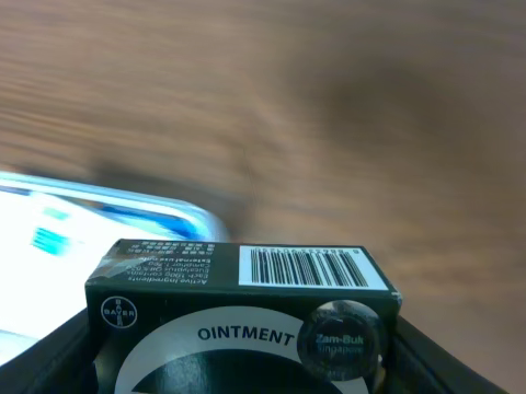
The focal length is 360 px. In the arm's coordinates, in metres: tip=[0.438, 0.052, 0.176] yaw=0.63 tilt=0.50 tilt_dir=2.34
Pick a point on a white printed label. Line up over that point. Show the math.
White printed label: at (273, 267)
Going straight down, the gripper lands at: (239, 325)
Offset right in the picture ≈ 0.009 m
Offset up in the picture ≈ 0.018 m
Picture right, in the arm's axes = (cos(yaw), sin(yaw)) = (cos(0.63), sin(0.63)) = (0.808, 0.589)
Picture up, in the arm's axes = (-sin(yaw), cos(yaw)) = (-0.589, 0.808)
Move = offset right × picture right + offset up × picture up = 0.009 × (0.808, 0.589) + 0.018 × (-0.589, 0.808) = (-0.003, 0.020) m
Target = tip + move = (0.438, 0.052) + (-0.003, 0.020) = (0.435, 0.072) m
Length of the move = √((-0.003)² + 0.020²) = 0.02022 m
Lined up before moving (within 0.02 m)? 0.02022 ≥ 0.02, so no
